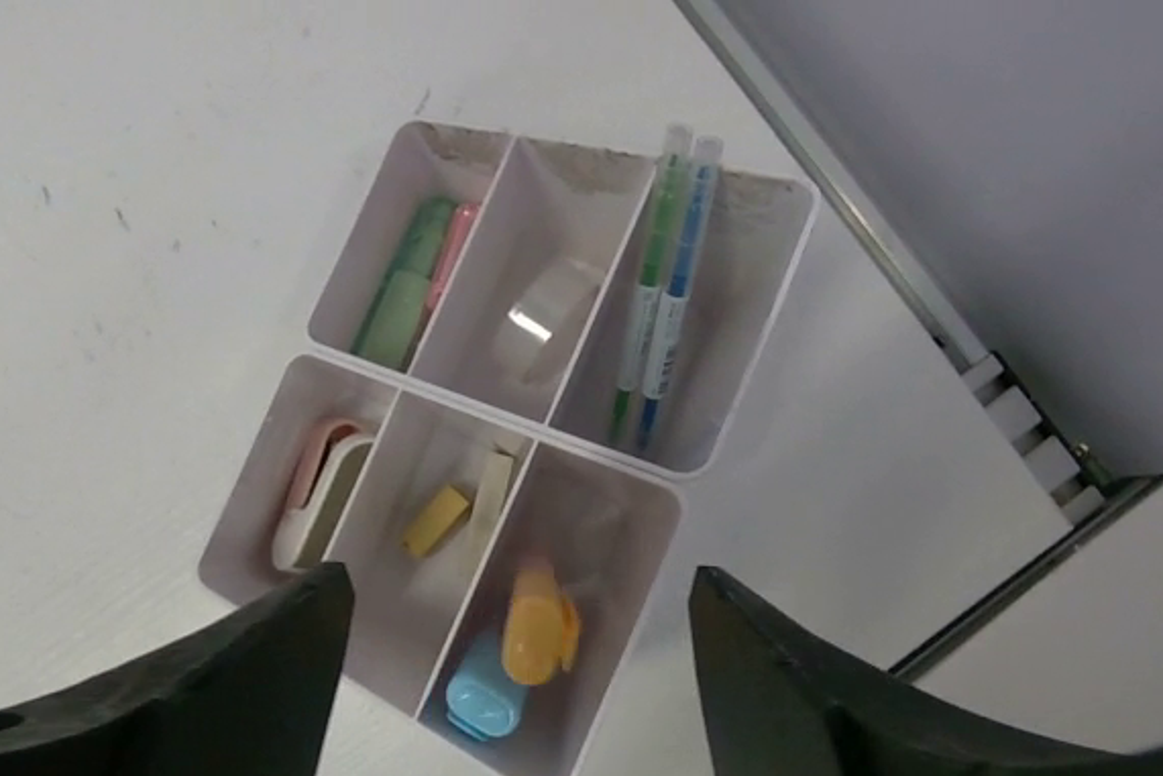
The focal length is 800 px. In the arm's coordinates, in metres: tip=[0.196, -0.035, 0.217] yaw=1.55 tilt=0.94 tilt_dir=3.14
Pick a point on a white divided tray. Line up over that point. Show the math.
White divided tray: at (595, 508)
Going straight down, the gripper lands at: (543, 564)
Error right in the image ≈ 0.020 m
Error up in the image ≈ 0.021 m
Image right, in the arm's axes = (cos(yaw), sin(yaw)) = (cos(1.55), sin(1.55)) = (0.021, 1.000)
Image up, in the arm's axes = (-sin(yaw), cos(yaw)) = (-1.000, 0.021)
Move = error right × image right + error up × image up = 0.020 × (0.021, 1.000) + 0.021 × (-1.000, 0.021) = (-0.021, 0.020) m
New position = tip + move = (0.196, -0.035) + (-0.021, 0.020) = (0.175, -0.015) m
Distance to move = √((-0.021)² + 0.020²) = 0.029 m
Lined up already (within 0.02 m)? 0.029 ≥ 0.02, so no
